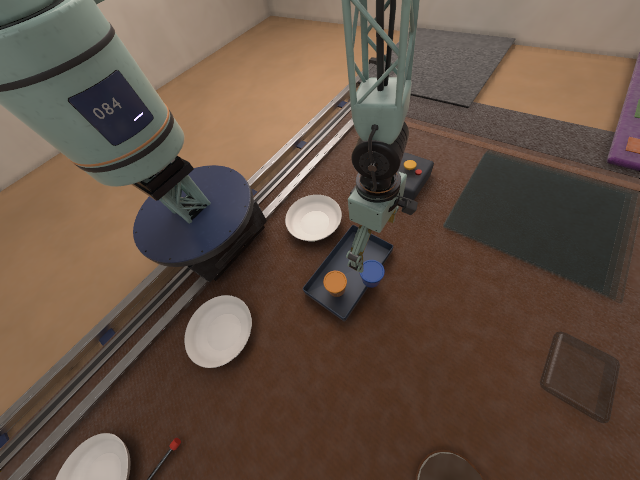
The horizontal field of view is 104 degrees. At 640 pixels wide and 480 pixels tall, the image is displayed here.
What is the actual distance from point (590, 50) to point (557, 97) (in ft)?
1.789

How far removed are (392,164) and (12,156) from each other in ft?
8.503

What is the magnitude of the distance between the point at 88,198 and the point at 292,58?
185.1 centimetres

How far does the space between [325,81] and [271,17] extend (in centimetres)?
156.2

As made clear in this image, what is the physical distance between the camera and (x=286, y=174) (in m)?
1.376

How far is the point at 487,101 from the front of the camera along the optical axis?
149.1 cm

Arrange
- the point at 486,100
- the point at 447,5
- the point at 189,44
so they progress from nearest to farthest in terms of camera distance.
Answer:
1. the point at 486,100
2. the point at 447,5
3. the point at 189,44

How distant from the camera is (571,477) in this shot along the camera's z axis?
0.656 metres

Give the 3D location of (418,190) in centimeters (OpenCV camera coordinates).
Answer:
(45.6, -22.9, 116.0)

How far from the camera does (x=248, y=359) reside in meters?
0.919

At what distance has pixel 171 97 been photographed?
81.78 inches

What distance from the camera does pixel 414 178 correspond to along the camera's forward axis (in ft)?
3.736

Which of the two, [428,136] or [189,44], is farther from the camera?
[189,44]

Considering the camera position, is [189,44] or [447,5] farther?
[189,44]

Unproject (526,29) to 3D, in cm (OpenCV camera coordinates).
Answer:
(137.9, -140.6, 167.4)

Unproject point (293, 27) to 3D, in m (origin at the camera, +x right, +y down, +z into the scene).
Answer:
(-0.261, -2.089, 2.464)

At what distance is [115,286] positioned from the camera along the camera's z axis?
1.188m

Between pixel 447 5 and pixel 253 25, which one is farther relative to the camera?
pixel 253 25

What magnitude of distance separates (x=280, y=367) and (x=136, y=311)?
0.715 meters

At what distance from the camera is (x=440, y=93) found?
5.045 ft

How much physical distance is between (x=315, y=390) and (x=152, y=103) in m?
0.974

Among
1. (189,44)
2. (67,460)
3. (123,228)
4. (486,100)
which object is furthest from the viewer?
(189,44)

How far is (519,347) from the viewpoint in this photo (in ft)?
2.689
